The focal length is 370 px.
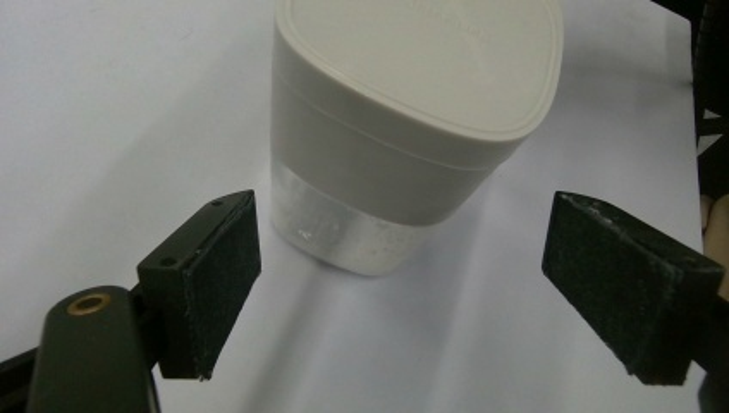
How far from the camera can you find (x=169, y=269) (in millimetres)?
67

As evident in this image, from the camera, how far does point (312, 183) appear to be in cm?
11.9

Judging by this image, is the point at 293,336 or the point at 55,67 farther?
the point at 55,67

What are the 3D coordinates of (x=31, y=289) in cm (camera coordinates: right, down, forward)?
(-13.3, 3.3, 14.8)

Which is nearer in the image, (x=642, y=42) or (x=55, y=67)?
(x=55, y=67)

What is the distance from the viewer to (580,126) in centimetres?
24.8

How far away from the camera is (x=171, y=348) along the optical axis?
71 millimetres

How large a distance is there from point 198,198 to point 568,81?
255mm

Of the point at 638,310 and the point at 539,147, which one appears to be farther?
the point at 539,147

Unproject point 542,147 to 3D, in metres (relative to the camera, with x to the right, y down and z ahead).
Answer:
(0.112, -0.038, 0.235)

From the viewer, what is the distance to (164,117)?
0.193m

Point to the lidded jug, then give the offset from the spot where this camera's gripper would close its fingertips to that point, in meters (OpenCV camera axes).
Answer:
[413, 129], offset (0.002, -0.020, -0.023)

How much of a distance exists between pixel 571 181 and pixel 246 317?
0.201 metres

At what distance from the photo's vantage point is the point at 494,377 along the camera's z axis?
0.170m

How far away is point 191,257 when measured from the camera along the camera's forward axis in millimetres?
71

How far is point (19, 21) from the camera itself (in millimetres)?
201

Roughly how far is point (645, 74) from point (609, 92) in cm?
4.5

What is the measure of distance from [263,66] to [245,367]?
6.48 inches
